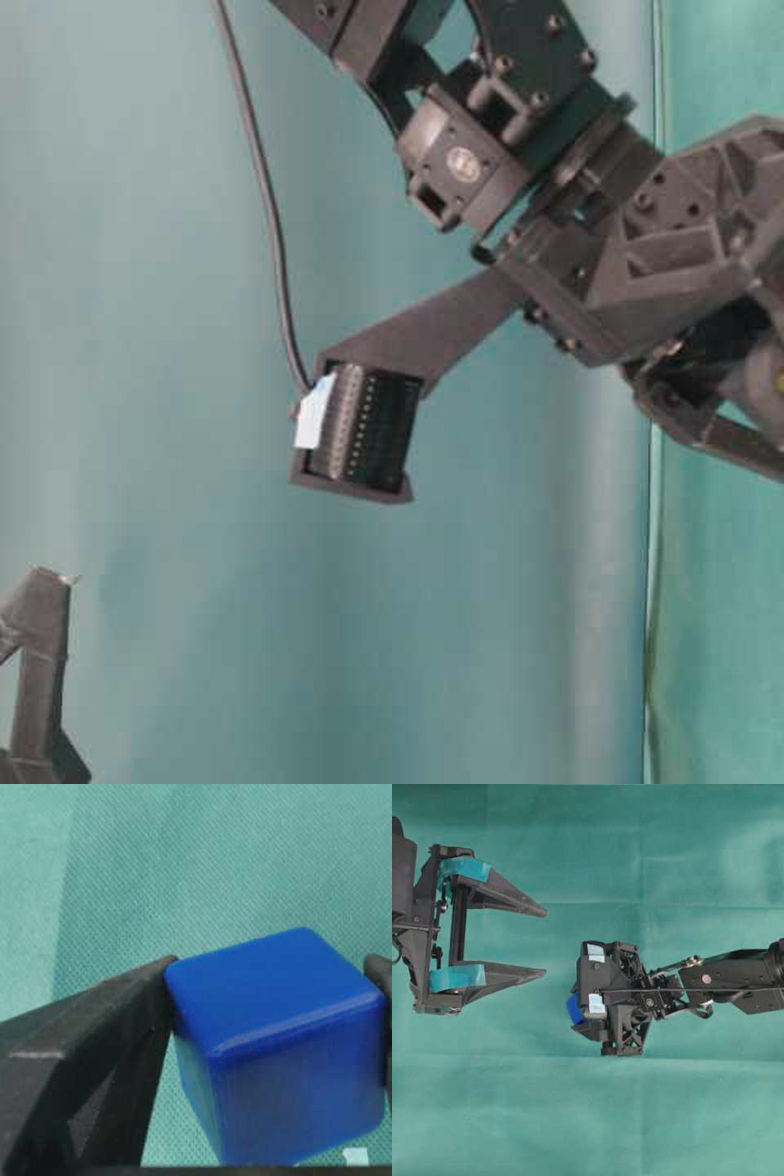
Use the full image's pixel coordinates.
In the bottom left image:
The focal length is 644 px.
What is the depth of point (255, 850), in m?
0.225
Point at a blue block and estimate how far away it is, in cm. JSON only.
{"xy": [279, 1042], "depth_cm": 11.6}
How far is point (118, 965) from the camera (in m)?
0.217
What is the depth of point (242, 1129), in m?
0.121
